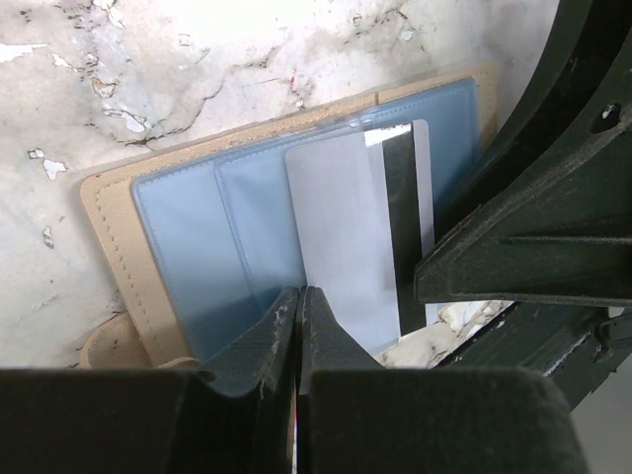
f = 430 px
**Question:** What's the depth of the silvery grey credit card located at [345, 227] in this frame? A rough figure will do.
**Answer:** 15 centimetres

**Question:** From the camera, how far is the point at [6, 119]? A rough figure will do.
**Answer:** 10 centimetres

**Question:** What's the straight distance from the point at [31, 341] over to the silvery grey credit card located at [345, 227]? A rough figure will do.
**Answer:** 10 centimetres

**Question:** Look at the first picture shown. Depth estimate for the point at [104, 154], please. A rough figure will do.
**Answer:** 12 centimetres

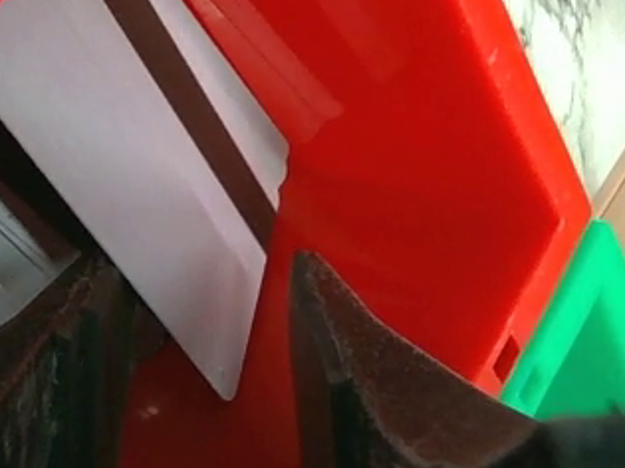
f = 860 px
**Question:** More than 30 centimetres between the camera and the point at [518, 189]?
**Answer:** no

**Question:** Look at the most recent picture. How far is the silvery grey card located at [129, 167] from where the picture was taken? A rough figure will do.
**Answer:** 15 centimetres

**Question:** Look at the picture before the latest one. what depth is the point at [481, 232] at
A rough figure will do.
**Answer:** 14 centimetres

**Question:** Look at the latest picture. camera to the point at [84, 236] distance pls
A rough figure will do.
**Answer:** 15 centimetres

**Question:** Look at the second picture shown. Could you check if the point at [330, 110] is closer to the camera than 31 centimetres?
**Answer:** yes

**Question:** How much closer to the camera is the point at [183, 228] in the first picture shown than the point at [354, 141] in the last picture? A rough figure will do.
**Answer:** 4 centimetres

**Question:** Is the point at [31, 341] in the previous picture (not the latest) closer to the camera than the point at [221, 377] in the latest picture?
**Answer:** yes

